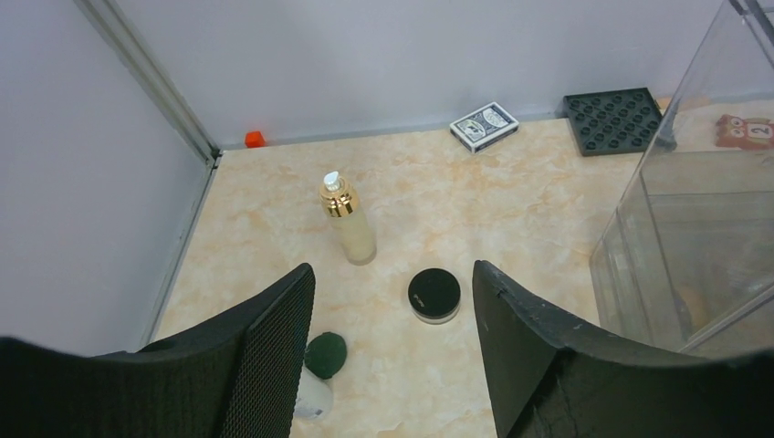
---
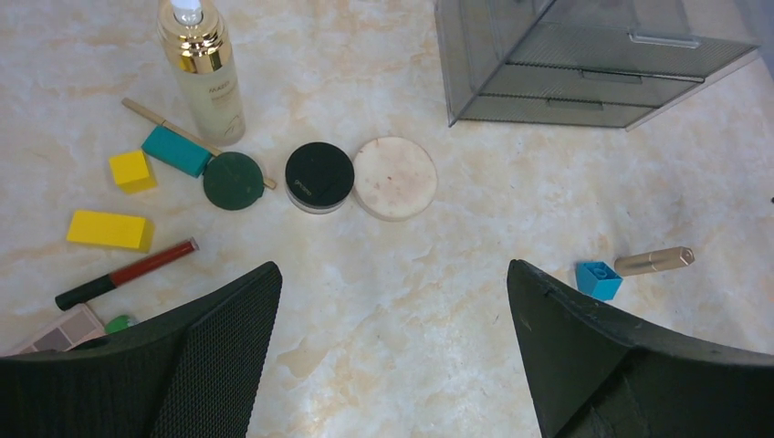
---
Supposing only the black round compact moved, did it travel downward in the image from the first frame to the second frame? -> No.
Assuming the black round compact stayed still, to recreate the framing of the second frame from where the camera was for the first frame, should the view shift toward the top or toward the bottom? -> Toward the bottom.
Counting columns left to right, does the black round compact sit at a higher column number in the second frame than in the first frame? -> No.
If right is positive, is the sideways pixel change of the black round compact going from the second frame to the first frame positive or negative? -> Positive.
